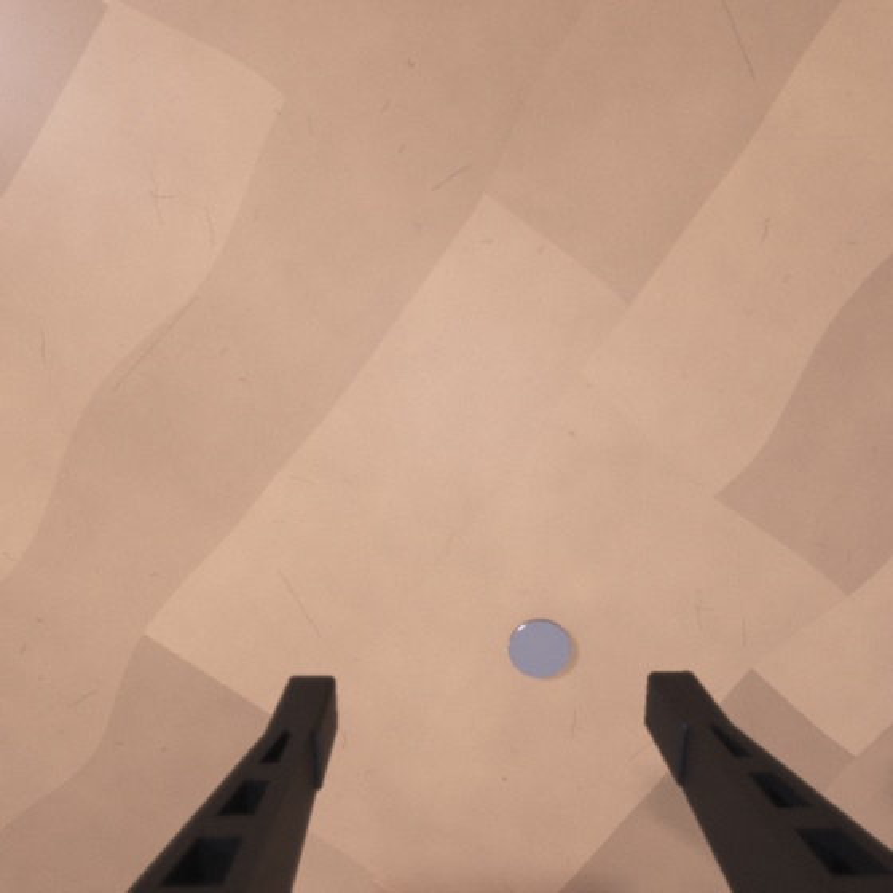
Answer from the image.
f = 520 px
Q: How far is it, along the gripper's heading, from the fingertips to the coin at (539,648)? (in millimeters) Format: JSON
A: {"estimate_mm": 57}
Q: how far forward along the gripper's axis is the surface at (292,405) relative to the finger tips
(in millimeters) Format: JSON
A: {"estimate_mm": 62}
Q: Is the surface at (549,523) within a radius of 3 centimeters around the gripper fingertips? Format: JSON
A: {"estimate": false}
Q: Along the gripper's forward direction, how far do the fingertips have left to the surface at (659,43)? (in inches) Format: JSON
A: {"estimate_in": 2.4}
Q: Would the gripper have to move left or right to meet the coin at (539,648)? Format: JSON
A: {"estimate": "right"}
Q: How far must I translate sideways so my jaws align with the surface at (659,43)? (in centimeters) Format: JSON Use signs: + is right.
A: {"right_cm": 4.8}
